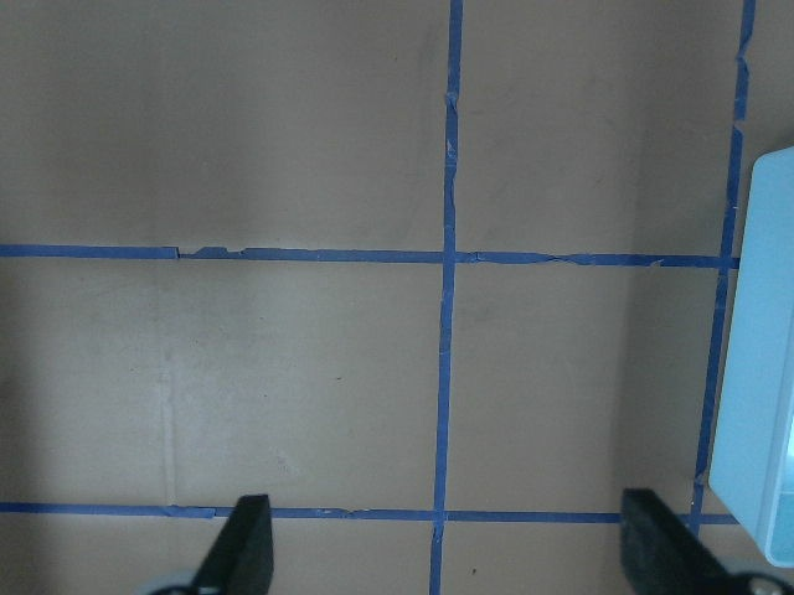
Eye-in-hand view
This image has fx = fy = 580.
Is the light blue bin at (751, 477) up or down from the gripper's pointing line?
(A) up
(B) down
(B) down
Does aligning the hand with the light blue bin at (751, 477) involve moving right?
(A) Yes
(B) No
(A) Yes
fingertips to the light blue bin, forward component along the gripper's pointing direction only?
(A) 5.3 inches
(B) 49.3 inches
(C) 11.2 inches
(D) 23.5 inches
(C) 11.2 inches
